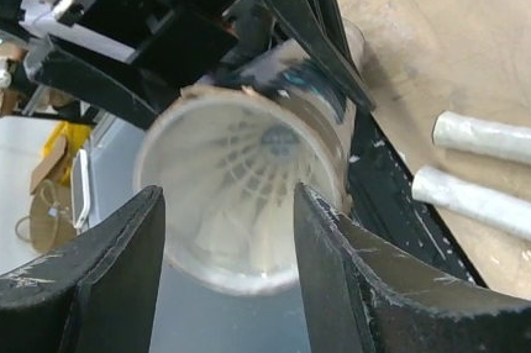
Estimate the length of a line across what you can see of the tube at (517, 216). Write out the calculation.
Real span: about 2.5 cm
Opposite edges: (512, 233), (524, 200)
Apparent span = sqrt((524 - 512)^2 + (233 - 200)^2) = 35 px
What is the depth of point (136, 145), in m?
0.831
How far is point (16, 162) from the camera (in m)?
2.789
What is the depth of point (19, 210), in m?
2.599
